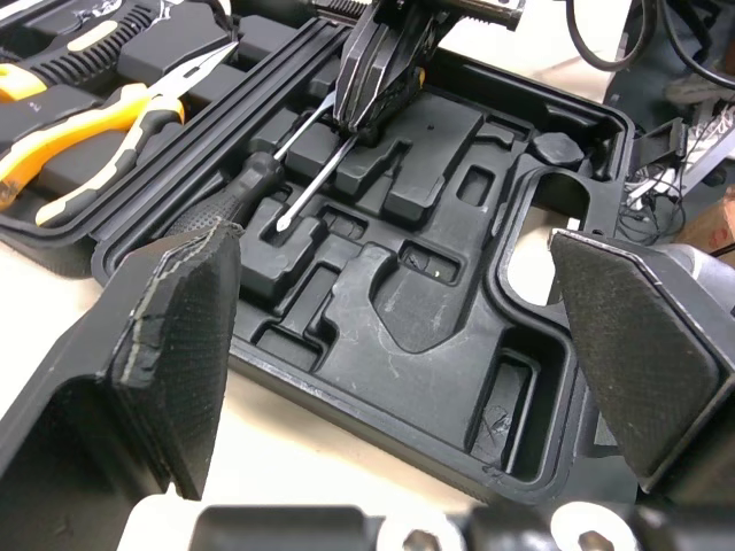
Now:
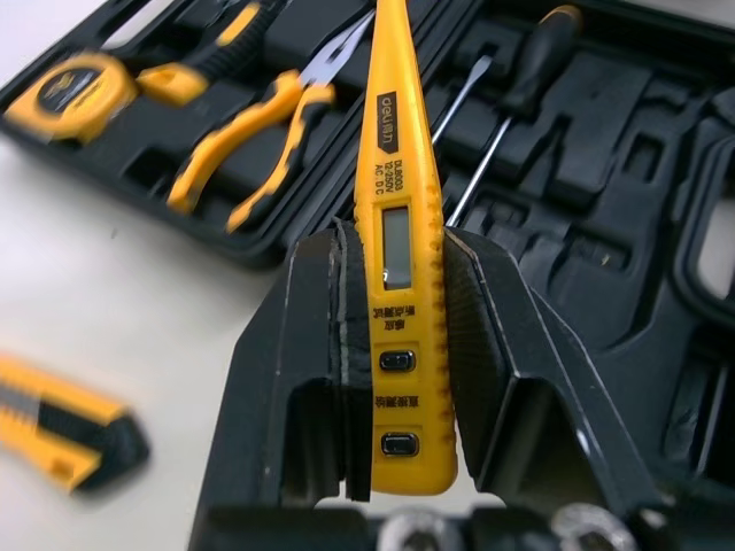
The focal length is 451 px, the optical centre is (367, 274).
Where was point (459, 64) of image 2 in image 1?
[313, 93]
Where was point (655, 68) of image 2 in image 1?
[487, 113]
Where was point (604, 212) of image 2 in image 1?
[436, 229]
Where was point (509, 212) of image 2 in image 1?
[350, 227]
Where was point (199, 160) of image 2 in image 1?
[21, 155]
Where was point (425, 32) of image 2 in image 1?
[282, 61]
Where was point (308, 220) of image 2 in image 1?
[130, 218]
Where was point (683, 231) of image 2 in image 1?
[498, 244]
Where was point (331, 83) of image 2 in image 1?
[183, 95]
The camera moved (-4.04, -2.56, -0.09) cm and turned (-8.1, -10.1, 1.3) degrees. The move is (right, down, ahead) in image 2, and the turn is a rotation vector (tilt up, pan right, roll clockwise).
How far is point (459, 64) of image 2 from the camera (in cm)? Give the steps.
In image 1: (313, 93)
Lens distortion: small
Corrected for the turn = (313, 93) rotated by (8.1, 10.1, -1.3) degrees = (387, 16)
Disparity in x = 387 - 459 = -72 px
Pixels from centre = 387 - 367 = 20 px
Depth = (focal length * move right - pixels from centre * move ahead) / disparity = (451 * (-4.04) - 20 * (-0.09)) / (-72) = (-1822.04 - (-1.8)) / (-72) = -1820.24 / (-72) = 25.3 cm
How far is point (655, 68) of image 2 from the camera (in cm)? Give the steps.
In image 1: (487, 113)
Lens distortion: small
Corrected for the turn = (487, 113) rotated by (8.1, 10.1, -1.3) degrees = (584, 18)
Disparity in x = 584 - 655 = -71 px
Pixels from centre = 584 - 367 = 217 px
Depth = (focal length * move right - pixels from centre * move ahead) / disparity = (451 * (-4.04) - 217 * (-0.09)) / (-71) = (-1822.04 - (-19.53)) / (-71) = -1802.51 / (-71) = 25.4 cm
